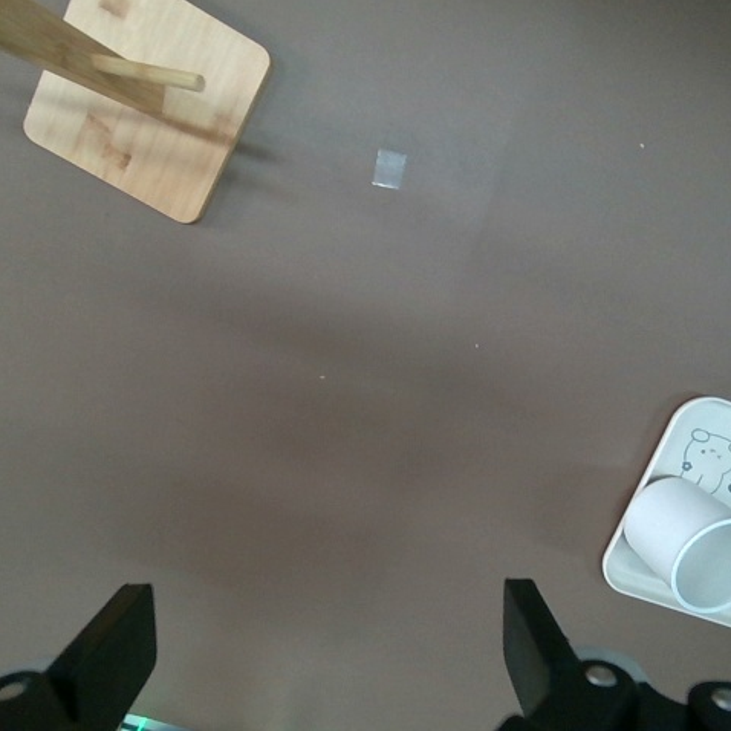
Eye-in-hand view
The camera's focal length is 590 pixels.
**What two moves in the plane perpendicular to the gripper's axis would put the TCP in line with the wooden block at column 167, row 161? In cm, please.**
left: 16.3 cm / up: 21.0 cm

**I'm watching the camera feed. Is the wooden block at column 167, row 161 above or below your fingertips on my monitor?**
above

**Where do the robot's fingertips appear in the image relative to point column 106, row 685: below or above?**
above

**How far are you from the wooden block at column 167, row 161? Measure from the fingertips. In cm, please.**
44.3 cm

